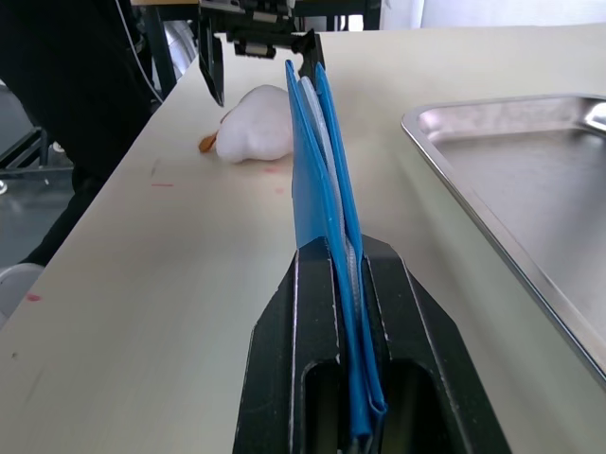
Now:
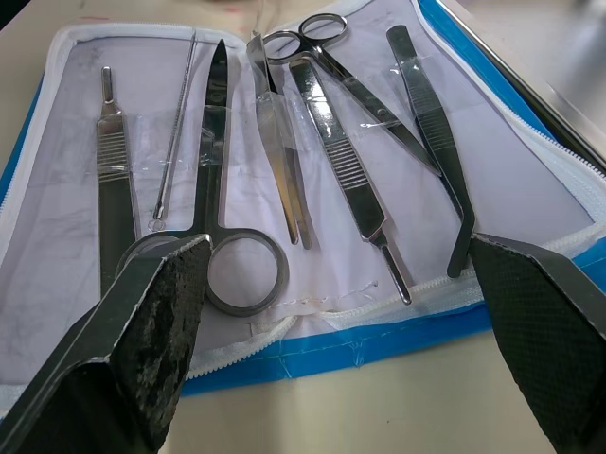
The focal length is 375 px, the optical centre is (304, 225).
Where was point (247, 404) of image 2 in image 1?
out of view
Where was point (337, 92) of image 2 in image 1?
hidden
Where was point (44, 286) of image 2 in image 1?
out of view
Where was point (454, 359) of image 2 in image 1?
out of view
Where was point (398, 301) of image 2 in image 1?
out of view
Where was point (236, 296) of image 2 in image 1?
out of view
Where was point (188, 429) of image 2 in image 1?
out of view
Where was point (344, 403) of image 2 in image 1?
out of view
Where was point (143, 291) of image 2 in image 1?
on the gripper
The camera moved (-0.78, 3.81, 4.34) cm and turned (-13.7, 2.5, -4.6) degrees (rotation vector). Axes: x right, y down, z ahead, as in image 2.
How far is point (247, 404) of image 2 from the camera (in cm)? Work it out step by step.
Same point in image 1: out of view, so can't triangulate
Estimated depth ≈ 8.4 cm
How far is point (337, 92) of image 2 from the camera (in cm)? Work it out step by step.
Same point in image 1: hidden, so can't triangulate
Estimated depth ≈ 15.2 cm
